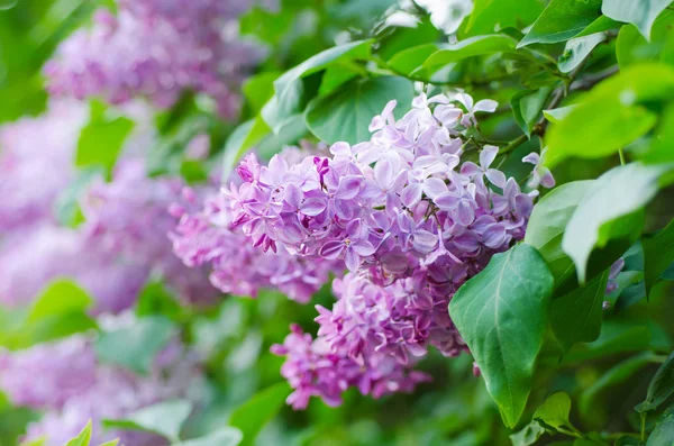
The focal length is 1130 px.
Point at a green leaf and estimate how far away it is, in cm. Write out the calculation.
Location: (506, 322)
Edge pixels: (506, 424), (508, 251)
Apparent size = √((508 - 506)² + (424 - 251)²) = 173 px
True size ≈ 7.3 cm
Depth = focal length × true size / apparent size = 1130 × 7.3 / 173 = 47.7 cm
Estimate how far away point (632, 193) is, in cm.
39.1
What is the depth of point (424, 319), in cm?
54.8
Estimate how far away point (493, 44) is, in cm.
57.3
